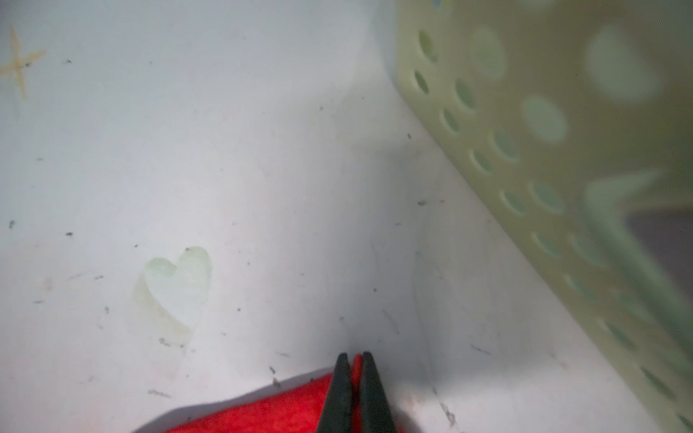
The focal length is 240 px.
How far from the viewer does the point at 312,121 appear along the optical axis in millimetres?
105

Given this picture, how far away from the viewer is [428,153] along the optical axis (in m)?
0.098

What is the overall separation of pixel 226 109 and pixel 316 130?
4.3 centimetres

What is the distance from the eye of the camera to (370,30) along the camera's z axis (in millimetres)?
103

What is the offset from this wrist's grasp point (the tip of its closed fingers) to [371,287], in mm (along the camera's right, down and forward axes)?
(9, -26, 4)

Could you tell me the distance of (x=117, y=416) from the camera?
11.1 cm

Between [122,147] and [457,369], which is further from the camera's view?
[122,147]

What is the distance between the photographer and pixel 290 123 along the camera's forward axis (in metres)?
0.106

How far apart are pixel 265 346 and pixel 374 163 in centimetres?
8.6

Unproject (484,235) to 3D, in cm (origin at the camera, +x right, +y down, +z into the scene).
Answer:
(5.3, 0.5, 9.5)

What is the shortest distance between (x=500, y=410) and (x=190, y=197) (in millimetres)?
152

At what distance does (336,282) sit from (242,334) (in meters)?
0.047

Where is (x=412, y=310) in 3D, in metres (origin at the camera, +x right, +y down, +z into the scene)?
(0.026, 0.033, 0.097)

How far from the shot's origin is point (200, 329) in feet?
0.353

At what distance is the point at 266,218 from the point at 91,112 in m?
0.102

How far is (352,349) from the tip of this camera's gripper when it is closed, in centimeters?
0.5

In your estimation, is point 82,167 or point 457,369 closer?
point 457,369

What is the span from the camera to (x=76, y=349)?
0.115 m

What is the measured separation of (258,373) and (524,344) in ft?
0.353

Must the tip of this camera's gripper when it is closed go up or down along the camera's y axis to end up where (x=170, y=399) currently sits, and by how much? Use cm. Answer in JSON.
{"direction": "down", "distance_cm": 2.3}

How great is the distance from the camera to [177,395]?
108 millimetres

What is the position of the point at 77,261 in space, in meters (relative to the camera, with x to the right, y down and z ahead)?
(-0.130, 0.017, 0.116)

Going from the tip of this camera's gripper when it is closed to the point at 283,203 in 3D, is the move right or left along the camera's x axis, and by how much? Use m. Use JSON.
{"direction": "left", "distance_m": 0.029}

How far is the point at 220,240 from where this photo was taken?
0.353 ft
